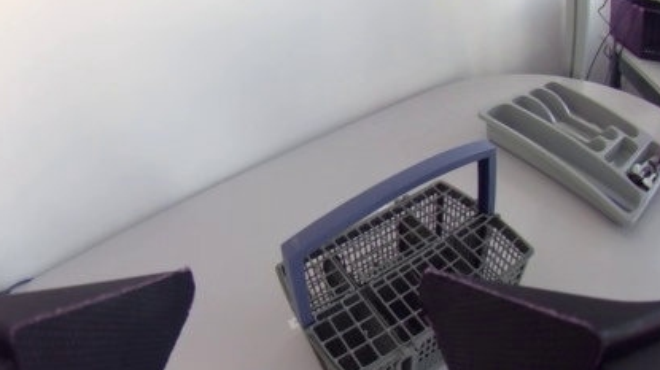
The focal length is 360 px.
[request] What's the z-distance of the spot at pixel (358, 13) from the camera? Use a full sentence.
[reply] The spot at pixel (358, 13) is at a depth of 70.2 cm.
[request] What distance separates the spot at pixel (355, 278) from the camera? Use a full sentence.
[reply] The range from the camera to the spot at pixel (355, 278) is 33.4 cm.
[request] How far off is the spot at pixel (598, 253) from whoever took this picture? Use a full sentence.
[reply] Along the camera's viewing axis, the spot at pixel (598, 253) is 40.6 cm out.
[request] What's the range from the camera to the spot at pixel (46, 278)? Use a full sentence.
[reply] In this image, the depth of the spot at pixel (46, 278) is roughly 55.9 cm.
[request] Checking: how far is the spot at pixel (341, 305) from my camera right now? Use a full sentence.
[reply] The spot at pixel (341, 305) lies at roughly 30.4 cm from the camera.
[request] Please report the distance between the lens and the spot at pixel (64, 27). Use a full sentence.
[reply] From the viewpoint of this photo, the spot at pixel (64, 27) is 43.3 cm away.
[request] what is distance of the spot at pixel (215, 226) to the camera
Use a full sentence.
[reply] The estimated depth of the spot at pixel (215, 226) from the camera is 60.6 cm.
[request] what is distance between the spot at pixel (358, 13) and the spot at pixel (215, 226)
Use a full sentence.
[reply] The vector from the spot at pixel (358, 13) to the spot at pixel (215, 226) has a length of 51.9 cm.
